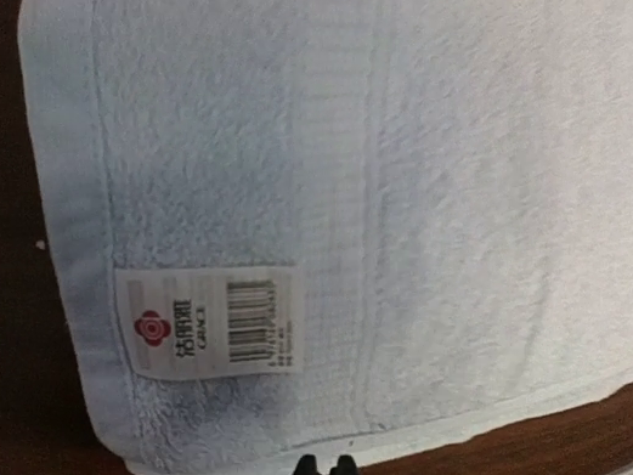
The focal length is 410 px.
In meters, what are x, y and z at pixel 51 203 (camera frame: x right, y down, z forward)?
(-0.069, -0.010, 0.091)

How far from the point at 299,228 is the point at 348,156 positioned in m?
0.02

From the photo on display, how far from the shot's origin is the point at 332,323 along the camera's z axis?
109 mm

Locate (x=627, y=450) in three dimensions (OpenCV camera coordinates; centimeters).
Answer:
(17.1, 11.3, 15.7)

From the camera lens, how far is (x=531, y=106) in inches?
4.22

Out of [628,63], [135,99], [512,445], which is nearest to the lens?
[135,99]

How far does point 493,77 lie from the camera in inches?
4.08

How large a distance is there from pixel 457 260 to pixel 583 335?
70mm

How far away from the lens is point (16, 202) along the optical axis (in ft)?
0.31

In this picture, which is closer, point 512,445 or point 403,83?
point 403,83

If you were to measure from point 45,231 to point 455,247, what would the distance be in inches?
4.56

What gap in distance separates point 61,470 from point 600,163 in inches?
8.56

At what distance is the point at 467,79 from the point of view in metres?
0.10

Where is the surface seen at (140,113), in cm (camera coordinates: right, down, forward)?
(-4.2, -3.0, 8.9)

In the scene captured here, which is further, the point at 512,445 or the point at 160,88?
the point at 512,445

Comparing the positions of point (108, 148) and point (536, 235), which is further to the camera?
point (536, 235)

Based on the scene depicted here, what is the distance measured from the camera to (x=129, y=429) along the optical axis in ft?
0.34

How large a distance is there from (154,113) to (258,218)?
36 mm

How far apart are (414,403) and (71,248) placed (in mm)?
111

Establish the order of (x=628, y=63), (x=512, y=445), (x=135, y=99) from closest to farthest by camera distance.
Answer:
(x=135, y=99)
(x=628, y=63)
(x=512, y=445)

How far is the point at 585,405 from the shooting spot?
0.14 meters

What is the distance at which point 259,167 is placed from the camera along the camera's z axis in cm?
9.7

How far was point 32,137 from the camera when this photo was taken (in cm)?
8.8
